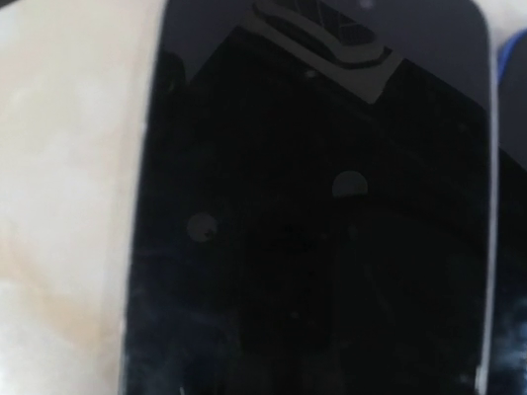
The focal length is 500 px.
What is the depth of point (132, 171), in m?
0.10
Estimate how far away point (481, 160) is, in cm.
10.2
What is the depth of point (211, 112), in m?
0.10
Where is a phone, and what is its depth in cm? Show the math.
Position in the image: (311, 287)
Edge pixels: (138, 199), (495, 216)
Size in pixels = sqrt((495 - 138)^2 + (216 - 199)^2) = 357 px
True size: about 7.3 cm
Distance from the camera = focal length * true size / size in pixels = 500 * 7.3 / 357 = 10.2 cm
